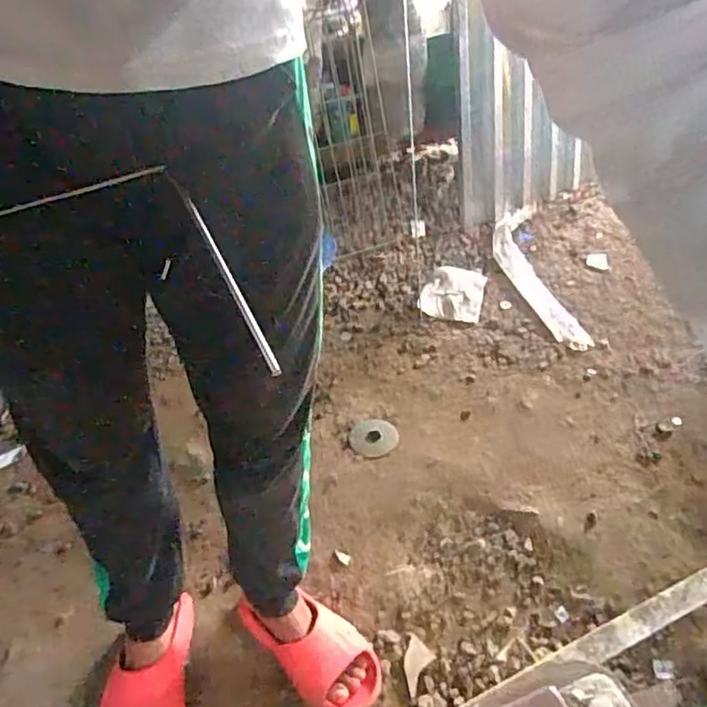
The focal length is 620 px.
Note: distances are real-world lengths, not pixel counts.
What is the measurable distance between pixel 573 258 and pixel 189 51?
1.365m

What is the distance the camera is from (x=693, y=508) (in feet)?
3.557

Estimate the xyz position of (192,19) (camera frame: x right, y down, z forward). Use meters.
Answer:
(-0.112, -0.232, 0.428)

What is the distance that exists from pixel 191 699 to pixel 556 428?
800 mm

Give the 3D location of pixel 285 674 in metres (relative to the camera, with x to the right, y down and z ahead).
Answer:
(-0.102, 0.483, 0.927)

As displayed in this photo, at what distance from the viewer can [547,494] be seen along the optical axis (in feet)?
3.668

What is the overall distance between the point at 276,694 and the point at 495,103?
143.0 cm

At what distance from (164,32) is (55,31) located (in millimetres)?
71

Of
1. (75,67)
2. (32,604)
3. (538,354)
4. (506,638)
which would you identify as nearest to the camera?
(75,67)

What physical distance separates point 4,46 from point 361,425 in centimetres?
95.8

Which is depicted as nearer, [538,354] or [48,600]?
[48,600]

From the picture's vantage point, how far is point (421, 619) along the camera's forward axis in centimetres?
98.1

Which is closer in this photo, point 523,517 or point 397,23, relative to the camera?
point 523,517

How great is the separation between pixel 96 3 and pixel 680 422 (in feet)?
3.866

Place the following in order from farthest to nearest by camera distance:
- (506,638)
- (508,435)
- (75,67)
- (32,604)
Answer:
(508,435) → (32,604) → (506,638) → (75,67)

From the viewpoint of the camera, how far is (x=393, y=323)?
1487mm

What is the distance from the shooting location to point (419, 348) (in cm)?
141.9

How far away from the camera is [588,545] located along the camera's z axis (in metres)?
1.048

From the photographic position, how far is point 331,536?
1087 millimetres

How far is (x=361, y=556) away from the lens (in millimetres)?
1060

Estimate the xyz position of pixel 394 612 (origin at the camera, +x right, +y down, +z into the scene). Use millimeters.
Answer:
(66, 418, 993)

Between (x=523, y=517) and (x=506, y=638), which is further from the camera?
(x=523, y=517)

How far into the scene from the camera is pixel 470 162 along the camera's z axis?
1.625 m
